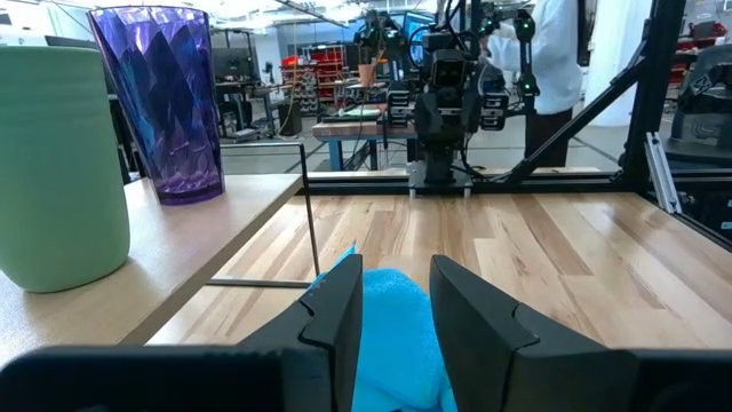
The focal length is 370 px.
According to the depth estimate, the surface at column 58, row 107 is 18 centimeters from the camera.
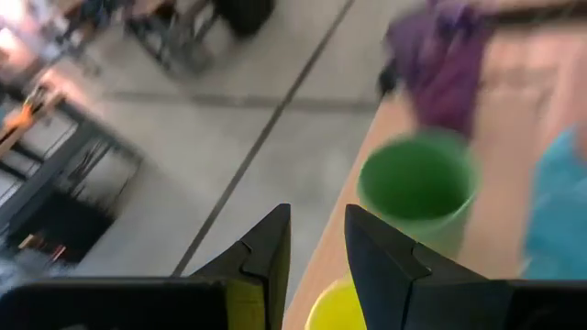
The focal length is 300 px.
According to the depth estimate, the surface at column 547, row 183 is 42 centimeters from the camera.
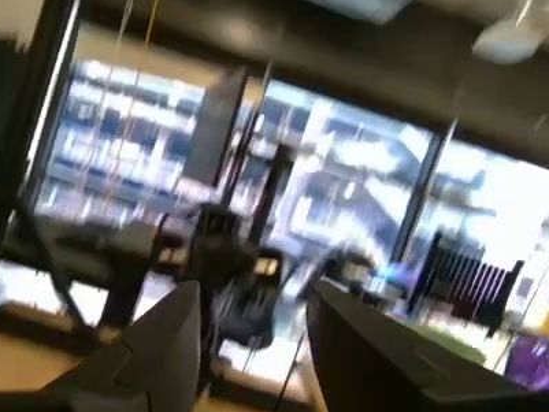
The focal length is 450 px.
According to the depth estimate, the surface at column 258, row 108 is 398 centimeters from the camera.
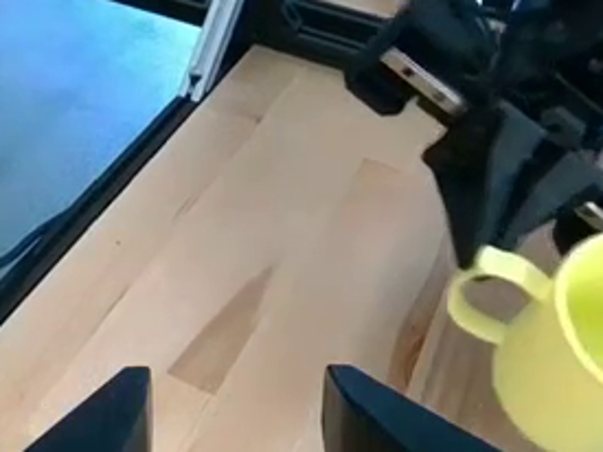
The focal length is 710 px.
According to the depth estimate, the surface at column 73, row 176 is 175 centimeters from the camera.
